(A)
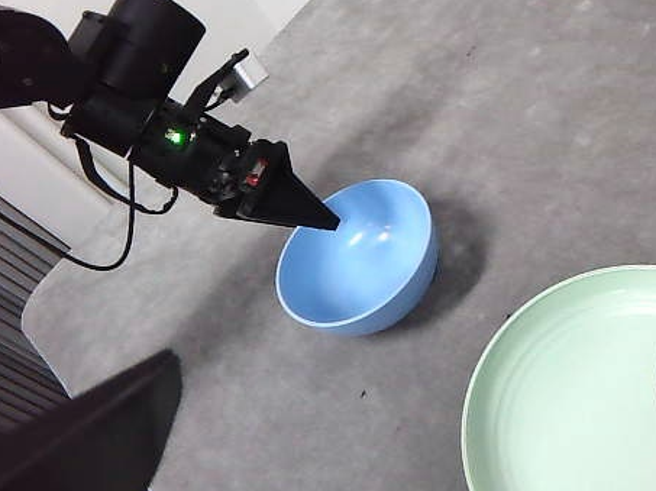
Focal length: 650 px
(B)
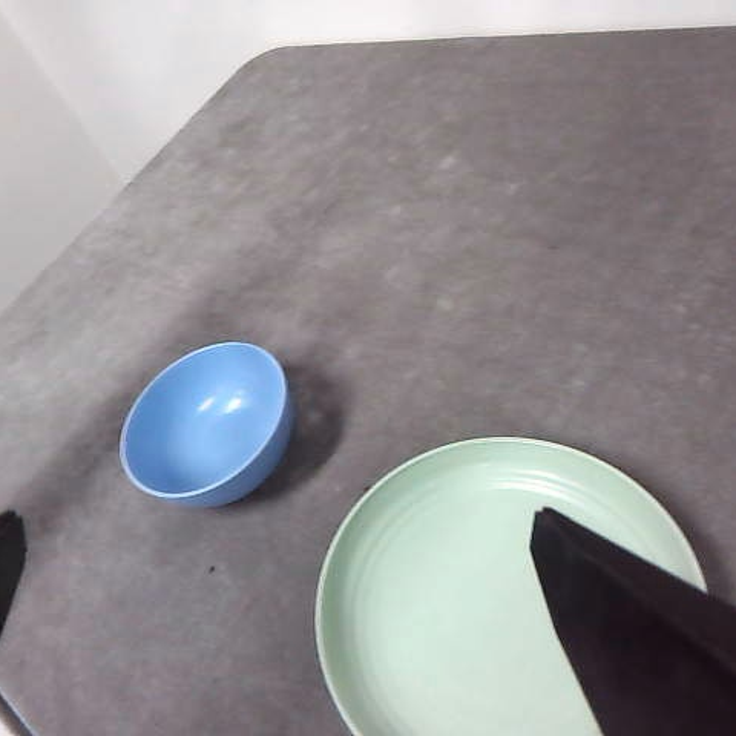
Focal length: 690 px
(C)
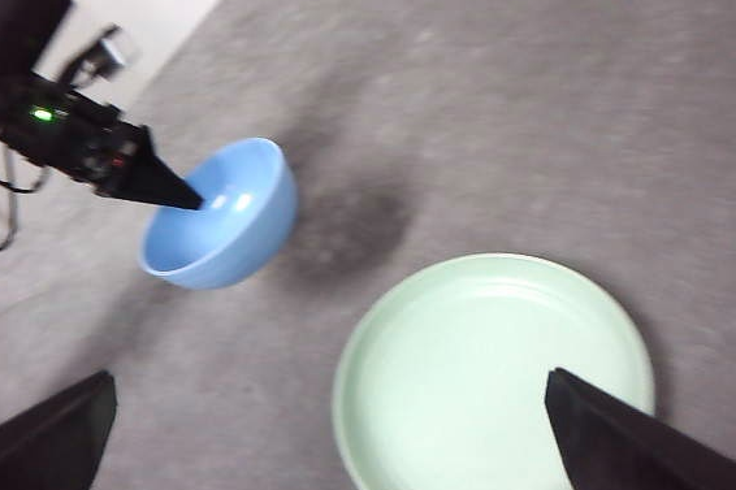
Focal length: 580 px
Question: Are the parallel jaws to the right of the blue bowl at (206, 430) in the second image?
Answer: yes

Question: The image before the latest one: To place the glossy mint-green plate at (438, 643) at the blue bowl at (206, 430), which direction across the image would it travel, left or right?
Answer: left

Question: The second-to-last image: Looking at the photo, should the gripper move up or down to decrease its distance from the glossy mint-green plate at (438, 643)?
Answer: down

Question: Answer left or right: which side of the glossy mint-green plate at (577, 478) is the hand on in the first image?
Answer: left

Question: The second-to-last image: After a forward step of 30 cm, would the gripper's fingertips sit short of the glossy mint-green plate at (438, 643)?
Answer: no

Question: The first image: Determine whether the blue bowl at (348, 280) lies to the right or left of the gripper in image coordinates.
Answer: left

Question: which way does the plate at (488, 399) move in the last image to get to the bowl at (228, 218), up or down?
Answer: up

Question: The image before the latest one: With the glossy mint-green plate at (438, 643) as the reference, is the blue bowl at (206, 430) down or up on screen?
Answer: up

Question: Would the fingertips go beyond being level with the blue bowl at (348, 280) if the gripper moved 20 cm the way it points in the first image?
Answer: no

